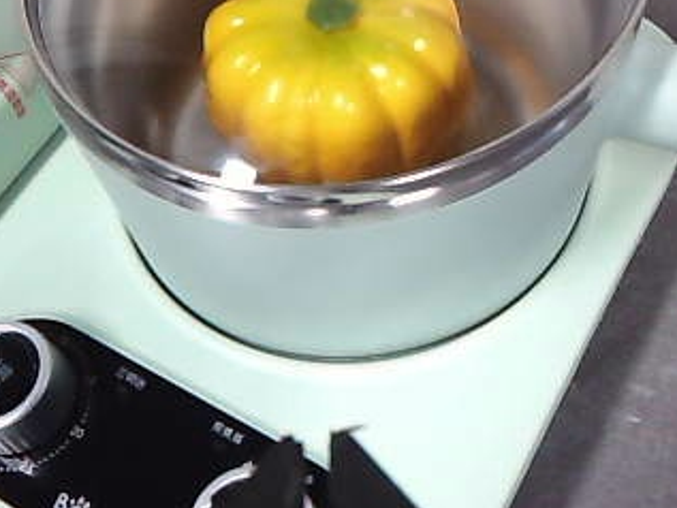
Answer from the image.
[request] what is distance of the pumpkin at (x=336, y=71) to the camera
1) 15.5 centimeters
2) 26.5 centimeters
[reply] 2
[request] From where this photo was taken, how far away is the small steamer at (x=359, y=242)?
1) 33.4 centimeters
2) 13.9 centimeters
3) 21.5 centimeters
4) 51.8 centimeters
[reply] 3
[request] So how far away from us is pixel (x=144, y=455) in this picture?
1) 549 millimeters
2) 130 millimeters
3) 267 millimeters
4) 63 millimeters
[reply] 3
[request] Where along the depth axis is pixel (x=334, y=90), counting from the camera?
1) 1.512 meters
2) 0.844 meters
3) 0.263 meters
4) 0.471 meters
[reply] 3
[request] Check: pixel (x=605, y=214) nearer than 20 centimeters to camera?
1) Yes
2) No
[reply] 2
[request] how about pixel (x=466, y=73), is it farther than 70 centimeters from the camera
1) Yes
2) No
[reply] 2
